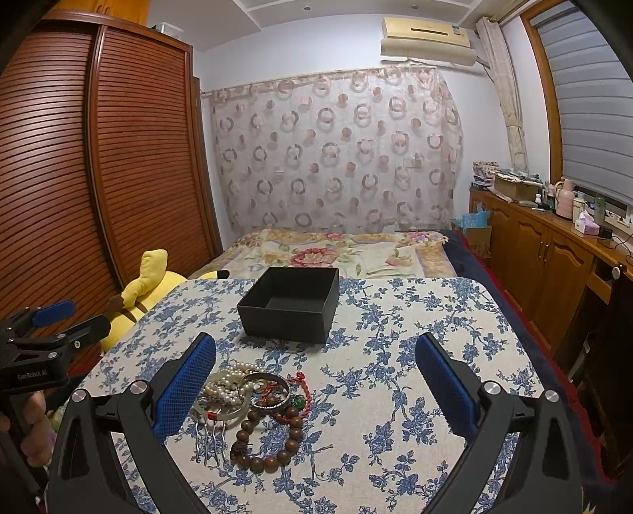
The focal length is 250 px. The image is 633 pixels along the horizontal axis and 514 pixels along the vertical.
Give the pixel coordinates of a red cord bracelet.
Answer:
(299, 393)

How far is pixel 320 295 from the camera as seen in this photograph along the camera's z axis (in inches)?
16.98

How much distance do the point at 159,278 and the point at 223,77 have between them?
2.252 meters

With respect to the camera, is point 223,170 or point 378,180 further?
point 223,170

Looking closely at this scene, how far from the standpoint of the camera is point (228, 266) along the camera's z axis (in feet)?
3.923

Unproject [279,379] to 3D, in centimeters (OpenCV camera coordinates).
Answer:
(-4.3, 14.2, 25.9)

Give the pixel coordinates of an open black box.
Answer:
[291, 303]

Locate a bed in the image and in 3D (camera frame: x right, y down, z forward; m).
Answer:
(329, 250), at (0.072, -0.040, 1.396)

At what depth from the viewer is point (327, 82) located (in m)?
1.785

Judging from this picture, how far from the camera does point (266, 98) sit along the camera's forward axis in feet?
6.235

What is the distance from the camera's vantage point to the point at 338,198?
218.4 centimetres

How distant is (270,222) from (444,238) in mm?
1595

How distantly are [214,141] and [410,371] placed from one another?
2527 millimetres

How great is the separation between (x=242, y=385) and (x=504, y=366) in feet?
1.093

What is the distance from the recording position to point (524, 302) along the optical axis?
1.130 meters

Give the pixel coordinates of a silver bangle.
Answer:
(269,391)

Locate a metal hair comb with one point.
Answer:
(216, 438)

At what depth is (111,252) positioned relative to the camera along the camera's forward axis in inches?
28.19

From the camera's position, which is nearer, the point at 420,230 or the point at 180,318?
the point at 180,318

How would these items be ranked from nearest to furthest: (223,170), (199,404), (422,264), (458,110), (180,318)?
(199,404) → (180,318) → (422,264) → (458,110) → (223,170)

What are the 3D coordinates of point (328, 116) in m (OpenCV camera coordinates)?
(0.109, -1.238, 1.910)

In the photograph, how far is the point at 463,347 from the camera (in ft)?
0.914
